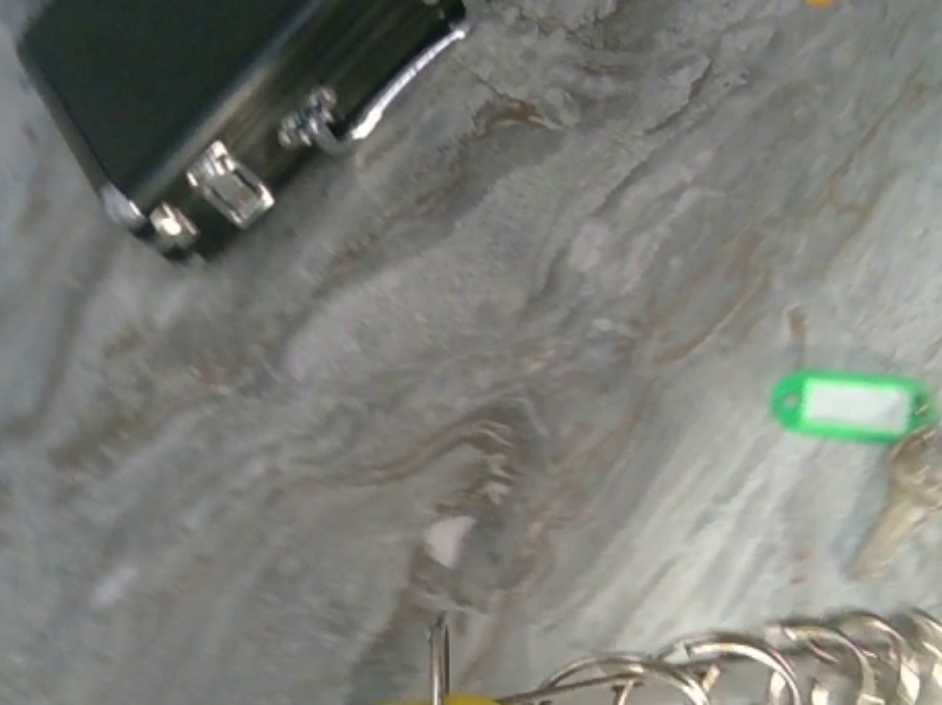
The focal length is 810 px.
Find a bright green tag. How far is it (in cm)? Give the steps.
Pixel: (825, 405)
Edges: (851, 439), (857, 373)
Size in pixels = sqrt((857 - 851)^2 + (439 - 373)^2) = 66 px
Physical size ≈ 2.2 cm
Distance from the camera = focal length * physical size / size in pixels = 810 * 2.2 / 66 = 27.0 cm
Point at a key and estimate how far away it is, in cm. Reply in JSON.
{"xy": [930, 471], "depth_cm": 25.3}
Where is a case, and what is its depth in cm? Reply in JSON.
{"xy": [196, 71], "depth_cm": 38.1}
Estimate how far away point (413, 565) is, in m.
0.326
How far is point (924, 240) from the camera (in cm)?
27.5
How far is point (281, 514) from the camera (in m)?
0.364
